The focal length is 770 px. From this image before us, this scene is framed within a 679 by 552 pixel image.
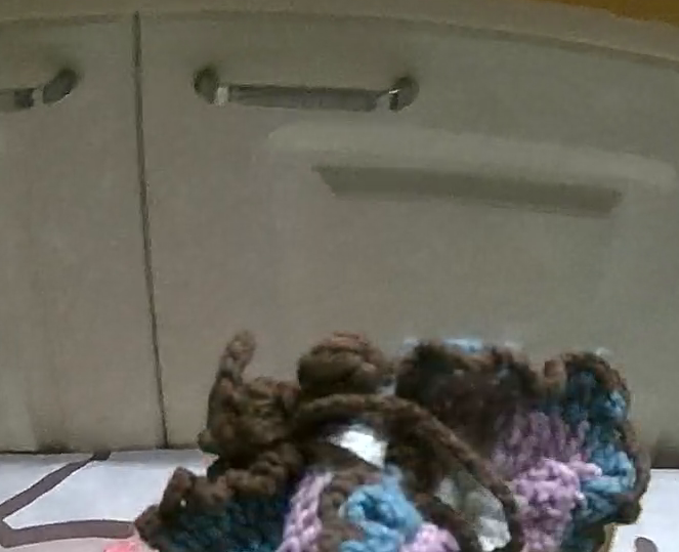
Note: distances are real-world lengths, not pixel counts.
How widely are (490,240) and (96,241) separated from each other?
214 mm

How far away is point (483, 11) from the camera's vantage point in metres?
0.33

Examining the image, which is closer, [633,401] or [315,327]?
[315,327]

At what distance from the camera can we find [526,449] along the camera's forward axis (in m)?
0.13

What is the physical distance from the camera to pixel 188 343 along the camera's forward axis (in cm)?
44.5

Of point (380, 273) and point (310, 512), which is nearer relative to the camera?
point (310, 512)

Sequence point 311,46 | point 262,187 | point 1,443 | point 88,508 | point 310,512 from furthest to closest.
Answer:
point 1,443 > point 88,508 > point 262,187 > point 311,46 > point 310,512

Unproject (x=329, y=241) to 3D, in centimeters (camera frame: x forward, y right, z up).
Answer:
(41.3, -0.6, 1.9)

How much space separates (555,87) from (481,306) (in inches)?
5.42

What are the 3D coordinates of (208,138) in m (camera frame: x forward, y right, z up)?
(0.377, -0.065, 0.070)

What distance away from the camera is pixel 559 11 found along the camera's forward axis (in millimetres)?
327

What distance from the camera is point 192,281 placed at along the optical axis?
16.62 inches

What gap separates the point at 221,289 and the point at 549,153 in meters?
0.19

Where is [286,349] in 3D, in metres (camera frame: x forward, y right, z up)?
(0.450, -0.031, -0.043)

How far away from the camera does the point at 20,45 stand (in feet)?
1.11

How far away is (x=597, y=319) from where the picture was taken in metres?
0.45

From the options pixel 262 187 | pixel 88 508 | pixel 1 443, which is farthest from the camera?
pixel 1 443

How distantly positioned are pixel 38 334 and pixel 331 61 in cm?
23.2

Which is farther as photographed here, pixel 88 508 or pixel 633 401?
pixel 633 401

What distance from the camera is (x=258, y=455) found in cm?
12.4

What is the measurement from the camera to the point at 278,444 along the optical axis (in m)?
0.12

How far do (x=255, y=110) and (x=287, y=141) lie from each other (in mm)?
23

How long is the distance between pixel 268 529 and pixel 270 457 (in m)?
0.01
